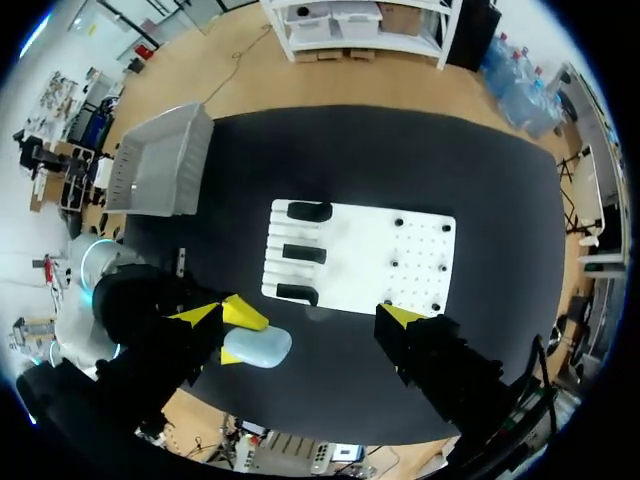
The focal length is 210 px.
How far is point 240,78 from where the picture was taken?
4.323 feet

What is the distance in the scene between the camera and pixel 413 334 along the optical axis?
0.212 feet

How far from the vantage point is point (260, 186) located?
0.352 meters

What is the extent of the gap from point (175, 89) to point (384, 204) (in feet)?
7.991

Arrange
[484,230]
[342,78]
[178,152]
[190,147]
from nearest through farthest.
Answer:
[484,230] < [190,147] < [178,152] < [342,78]

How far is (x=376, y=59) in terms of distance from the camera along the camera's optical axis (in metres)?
1.075

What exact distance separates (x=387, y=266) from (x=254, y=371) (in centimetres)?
30.6

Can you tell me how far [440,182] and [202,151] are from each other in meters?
0.446

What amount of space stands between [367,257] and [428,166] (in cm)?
18.0

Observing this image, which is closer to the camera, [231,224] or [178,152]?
[231,224]

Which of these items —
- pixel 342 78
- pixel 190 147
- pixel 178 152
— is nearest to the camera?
pixel 190 147

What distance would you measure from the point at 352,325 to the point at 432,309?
12.8cm

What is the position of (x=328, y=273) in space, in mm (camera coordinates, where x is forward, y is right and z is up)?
(309, 32, -60)

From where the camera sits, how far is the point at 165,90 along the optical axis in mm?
1571

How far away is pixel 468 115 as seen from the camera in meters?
0.916

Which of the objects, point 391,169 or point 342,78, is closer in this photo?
point 391,169

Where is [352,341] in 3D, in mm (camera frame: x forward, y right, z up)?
(298, 72, -171)

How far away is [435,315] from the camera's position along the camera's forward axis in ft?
0.865

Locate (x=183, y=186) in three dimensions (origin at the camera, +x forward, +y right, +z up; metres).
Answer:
(0.332, -0.224, 0.085)

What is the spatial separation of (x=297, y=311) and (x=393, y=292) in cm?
15.2

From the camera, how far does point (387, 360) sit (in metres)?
0.282

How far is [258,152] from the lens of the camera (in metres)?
0.359
